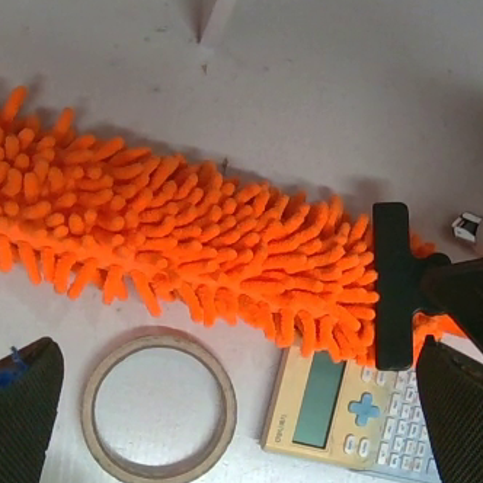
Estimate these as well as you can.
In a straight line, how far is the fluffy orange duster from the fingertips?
~188 mm.
